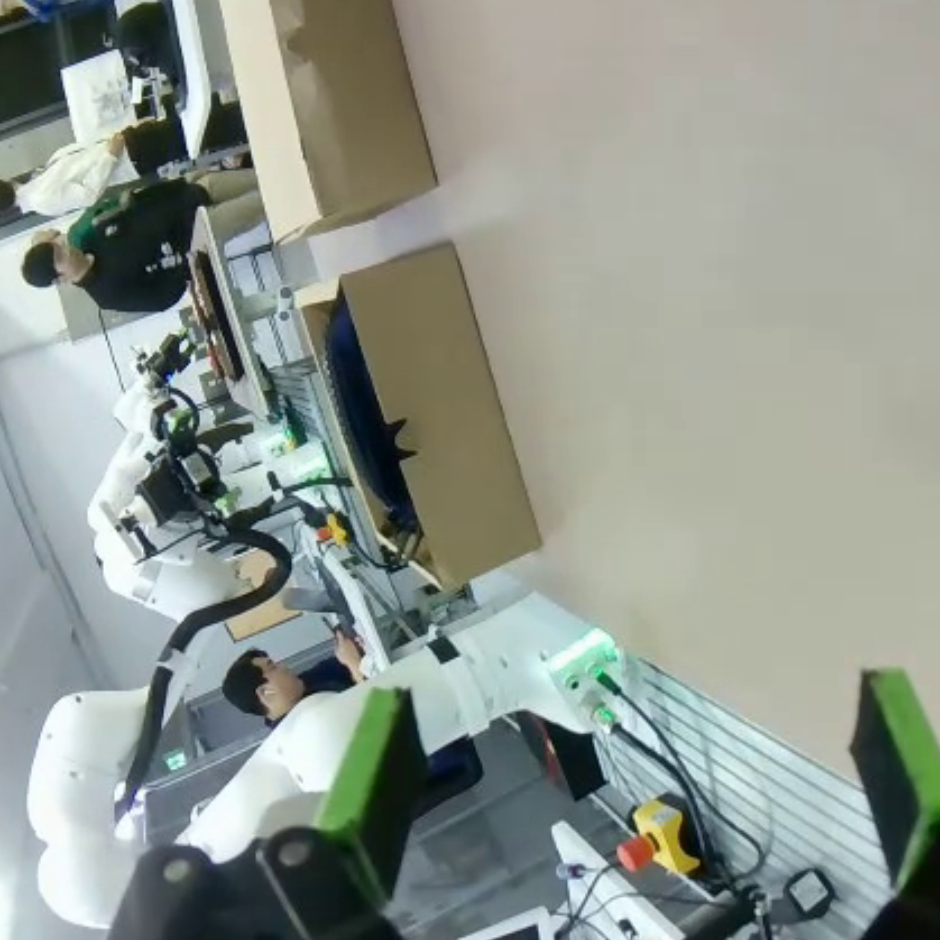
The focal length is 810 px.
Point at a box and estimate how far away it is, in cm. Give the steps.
Location: (420, 337)
Endpoints: (371, 269), (466, 582)
Size in the image = √((466 − 371)² + (582 − 269)²) = 327 px
True size ≈ 23.5 cm
Distance from the camera = focal length × true size / size in the image = 810 × 23.5 / 327 = 58.2 cm
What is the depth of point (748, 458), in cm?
35.9
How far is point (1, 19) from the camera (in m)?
3.690
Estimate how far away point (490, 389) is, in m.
0.574
